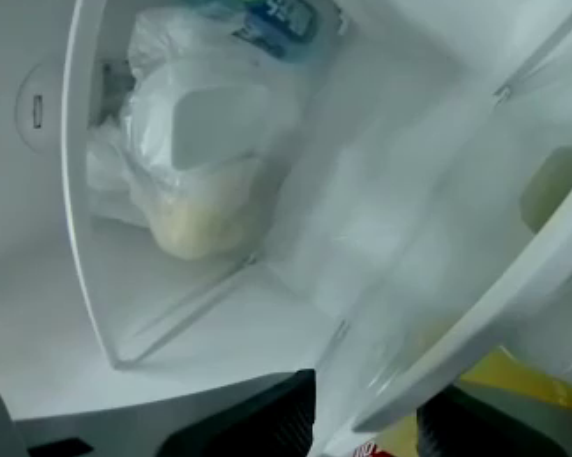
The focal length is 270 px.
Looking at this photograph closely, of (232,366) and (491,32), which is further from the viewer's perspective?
(232,366)

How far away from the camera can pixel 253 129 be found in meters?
0.282

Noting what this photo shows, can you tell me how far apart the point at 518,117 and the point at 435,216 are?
15.4 cm

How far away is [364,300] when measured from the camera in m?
0.395

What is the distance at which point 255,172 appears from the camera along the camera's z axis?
1.112 feet

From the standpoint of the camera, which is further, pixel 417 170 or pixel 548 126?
pixel 417 170

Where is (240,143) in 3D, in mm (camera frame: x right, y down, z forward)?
(-48, -87, 278)

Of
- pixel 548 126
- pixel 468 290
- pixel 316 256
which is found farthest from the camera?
pixel 316 256

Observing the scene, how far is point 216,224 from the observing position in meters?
0.329

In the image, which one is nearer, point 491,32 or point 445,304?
point 491,32

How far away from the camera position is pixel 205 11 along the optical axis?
16.5 cm

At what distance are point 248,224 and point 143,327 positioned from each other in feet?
0.639

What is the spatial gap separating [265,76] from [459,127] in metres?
0.220

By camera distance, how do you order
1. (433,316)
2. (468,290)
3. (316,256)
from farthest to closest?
(316,256)
(433,316)
(468,290)

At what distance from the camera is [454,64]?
0.746 feet

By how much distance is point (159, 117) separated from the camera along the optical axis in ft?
0.637

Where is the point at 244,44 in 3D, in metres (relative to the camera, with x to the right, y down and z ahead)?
(-0.042, -0.154, 0.210)

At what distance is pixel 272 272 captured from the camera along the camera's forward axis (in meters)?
0.480

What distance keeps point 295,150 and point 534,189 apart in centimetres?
30.4

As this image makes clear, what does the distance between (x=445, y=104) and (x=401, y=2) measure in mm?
136

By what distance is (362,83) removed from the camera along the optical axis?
0.301 meters

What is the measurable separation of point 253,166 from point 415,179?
0.655 ft

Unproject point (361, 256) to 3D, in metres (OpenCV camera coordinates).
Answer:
(0.108, 0.042, 0.377)
